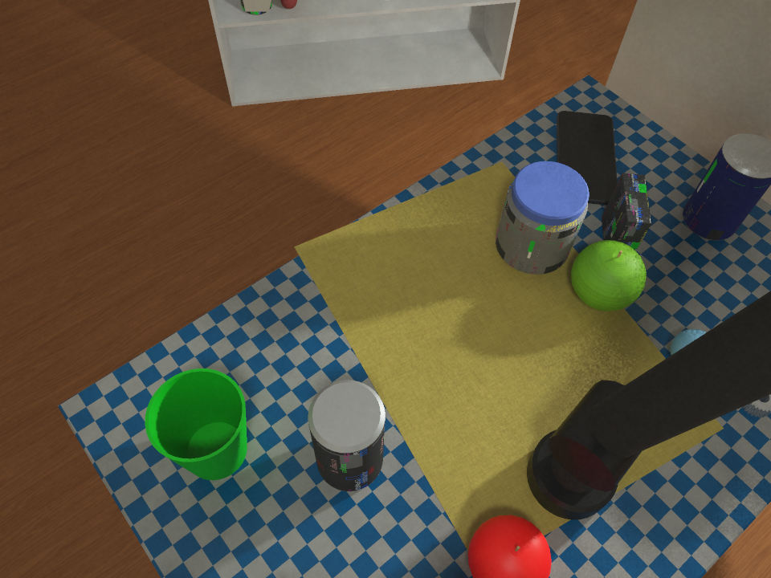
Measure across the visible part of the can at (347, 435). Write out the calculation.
Real size: about 6.1 cm
Edges: (311, 435), (383, 435)
Apparent size = 383 - 311 = 72 px
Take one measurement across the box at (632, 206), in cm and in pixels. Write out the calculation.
Real size: about 7.8 cm
Edges: (617, 240), (645, 178)
Apparent size = sqrt((645 - 617)^2 + (240 - 178)^2) = 68 px
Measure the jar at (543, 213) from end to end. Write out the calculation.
Real size: about 12.8 cm
Edges: (524, 271), (560, 163)
Apparent size = sqrt((560 - 524)^2 + (271 - 163)^2) = 114 px
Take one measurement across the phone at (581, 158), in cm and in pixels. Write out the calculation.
Real size: about 7.7 cm
Edges: (556, 158), (615, 158)
Apparent size = 615 - 556 = 59 px
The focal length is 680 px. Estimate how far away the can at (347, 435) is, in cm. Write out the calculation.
Distance = focal length * real size / apparent size = 680 * 6.1 / 72 = 57.6 cm
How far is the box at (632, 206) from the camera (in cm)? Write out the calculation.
Distance = focal length * real size / apparent size = 680 * 7.8 / 68 = 78.0 cm
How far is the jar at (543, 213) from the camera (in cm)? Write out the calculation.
Distance = focal length * real size / apparent size = 680 * 12.8 / 114 = 76.4 cm
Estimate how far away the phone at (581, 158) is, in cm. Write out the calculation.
Distance = focal length * real size / apparent size = 680 * 7.7 / 59 = 88.7 cm
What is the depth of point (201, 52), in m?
2.103
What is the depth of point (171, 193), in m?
1.805
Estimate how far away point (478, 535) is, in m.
0.601
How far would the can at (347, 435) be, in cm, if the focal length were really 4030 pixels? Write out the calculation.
Distance = focal length * real size / apparent size = 4030 * 6.1 / 72 = 341.4 cm
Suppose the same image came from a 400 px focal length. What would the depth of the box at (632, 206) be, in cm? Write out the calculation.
Distance = focal length * real size / apparent size = 400 * 7.8 / 68 = 45.9 cm
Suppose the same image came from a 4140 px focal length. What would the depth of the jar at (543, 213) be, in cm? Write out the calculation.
Distance = focal length * real size / apparent size = 4140 * 12.8 / 114 = 464.8 cm
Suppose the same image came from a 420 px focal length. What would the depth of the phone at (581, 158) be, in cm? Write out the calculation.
Distance = focal length * real size / apparent size = 420 * 7.7 / 59 = 54.8 cm
